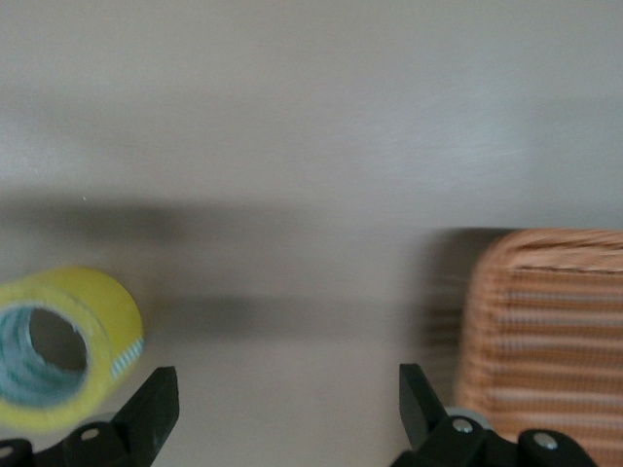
What vertical jog, in the gripper frame, puts the fingertips in line with the tape at column 44, row 398?
Answer:
6.2 centimeters down
What lateral offset do the fingertips have to make up to be aligned with the tape at column 44, row 398?
Answer:
17.2 centimeters left
find the forward offset of the tape at column 44, row 398 from the fingertips along the gripper's axis
Answer:
8.6 centimeters
